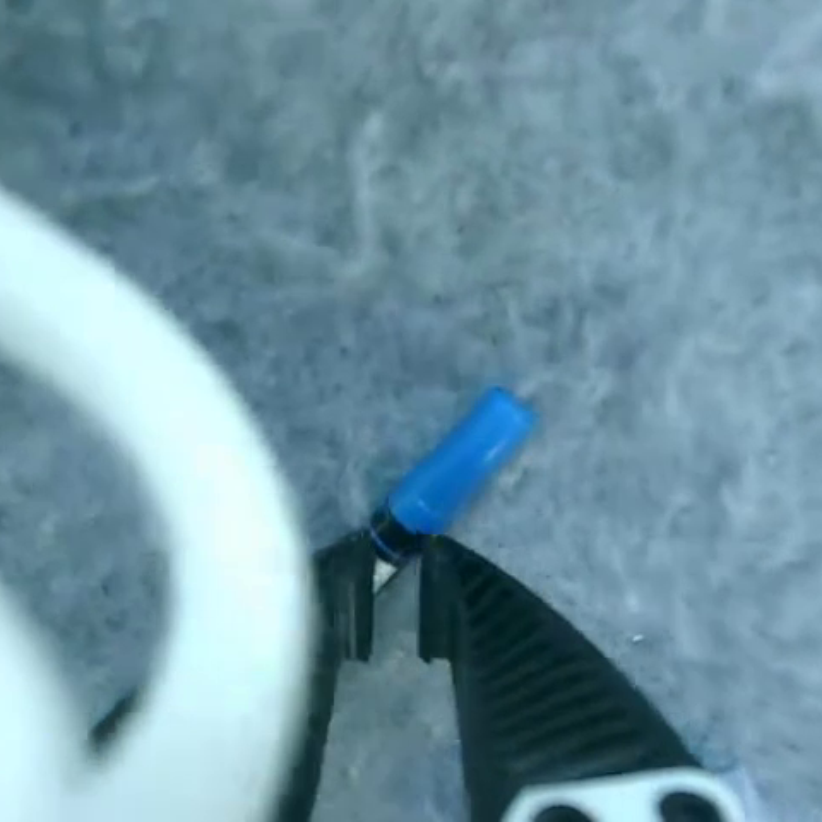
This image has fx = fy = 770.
For a two-finger grasp, how wide is the blue-capped pen (metres)? Side to side, the width of the blue-capped pen is about 0.010 m.
Distance of the blue-capped pen from the lens (metres)? The camera is separated from the blue-capped pen by 0.119 m.
How long is the blue-capped pen at its longest point (metres)? Judging from the image, the blue-capped pen is about 0.035 m long.
